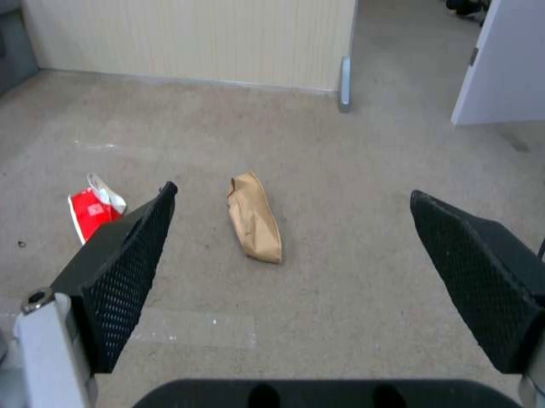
How wide do my fingers need to spread to hold the brown paper bag (mm)?
81
How big is the brown paper bag along its longest side (mm)?
185
From this vantage point, how far off is the brown paper bag (mm)?
554
